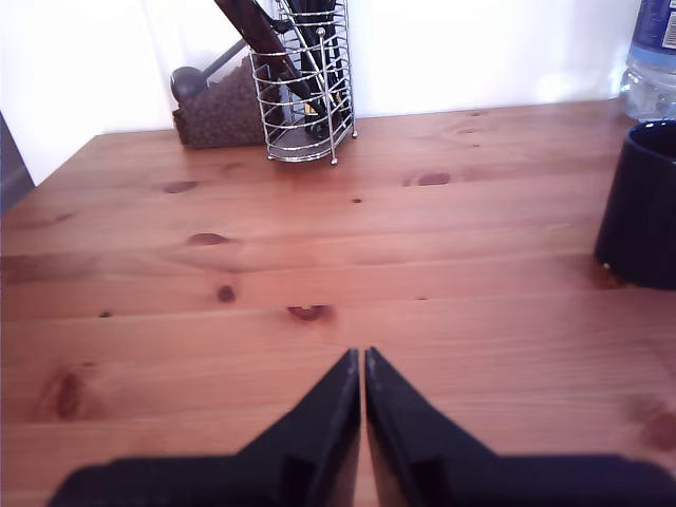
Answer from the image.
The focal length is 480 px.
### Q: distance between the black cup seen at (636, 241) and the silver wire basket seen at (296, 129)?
Approx. 47.2 centimetres

